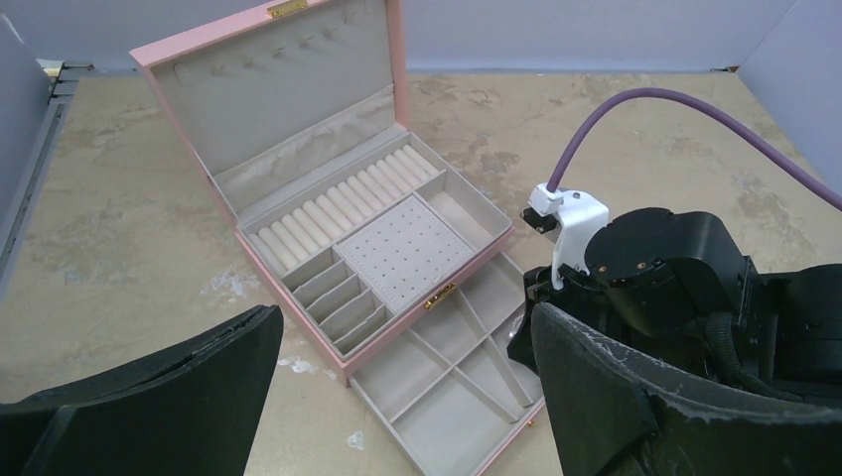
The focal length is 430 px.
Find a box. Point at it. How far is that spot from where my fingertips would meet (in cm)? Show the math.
Where the fingertips would meet: at (404, 314), depth: about 14.8 cm
Box: at (372, 235), depth: about 43.2 cm
Ahead = object depth - fingertip depth = 43.2 - 14.8 = 28.4 cm
Right of the fingertips: about -4.7 cm
Down from the fingertips: about -3.2 cm
Straight-line distance = sqrt(ahead^2 + right^2 + down^2) = sqrt(28.4^2 + (-4.7)^2 + (-3.2)^2) = 29.0 cm
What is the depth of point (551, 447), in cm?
42.0
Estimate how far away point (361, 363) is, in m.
0.39
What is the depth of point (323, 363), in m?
0.43
